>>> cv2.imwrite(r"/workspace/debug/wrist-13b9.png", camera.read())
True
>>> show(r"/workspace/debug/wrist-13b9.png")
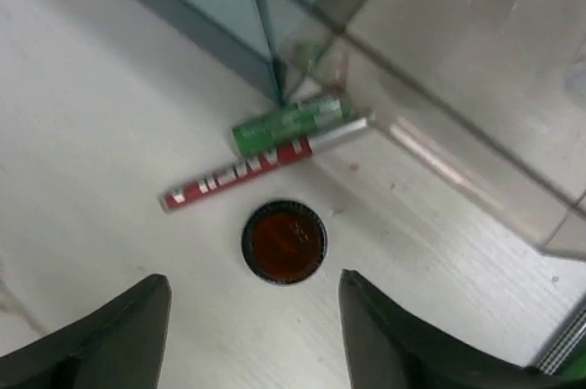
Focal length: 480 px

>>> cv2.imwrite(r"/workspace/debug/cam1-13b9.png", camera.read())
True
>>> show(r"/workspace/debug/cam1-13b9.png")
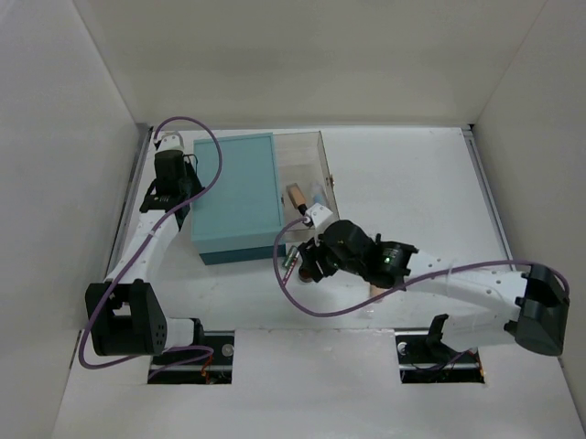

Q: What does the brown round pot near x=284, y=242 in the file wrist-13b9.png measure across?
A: Looks like 48 mm.
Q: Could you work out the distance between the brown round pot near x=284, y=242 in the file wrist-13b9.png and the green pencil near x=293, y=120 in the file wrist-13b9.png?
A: About 70 mm, straight-line.
